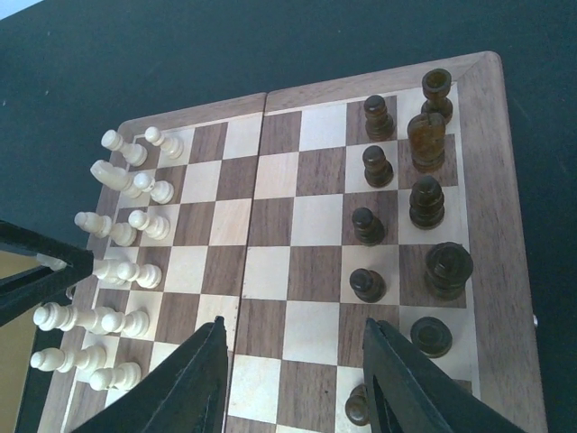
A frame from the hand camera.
Follow the gripper's pointing line: does it get within 2 centimetres of the board at (x=285, y=253)?
Nope.
The pale pawn at (x=135, y=153) sideways from the fingers: how far in cm? Reply in plain English.
For the fingers to line up with the pale pawn at (x=135, y=153), the hand should shift 12.0 centimetres left.
Moving forward 10 centimetres along where it's aimed, does the hand stay short of the pale pawn at (x=135, y=153)?
Yep.
